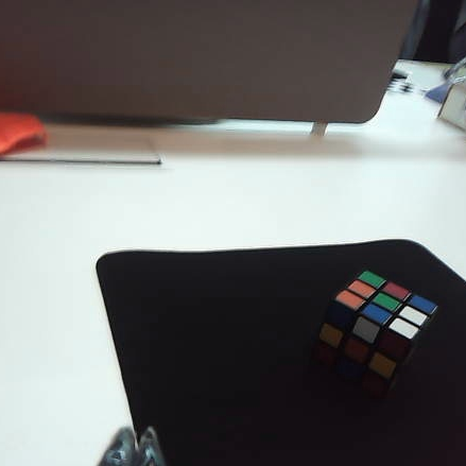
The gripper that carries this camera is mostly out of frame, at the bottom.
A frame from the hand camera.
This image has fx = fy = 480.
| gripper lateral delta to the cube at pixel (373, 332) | 5.3 inches to the right. |
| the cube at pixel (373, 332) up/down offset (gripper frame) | 4.9 inches down. |
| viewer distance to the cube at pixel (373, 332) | 12.8 inches. |
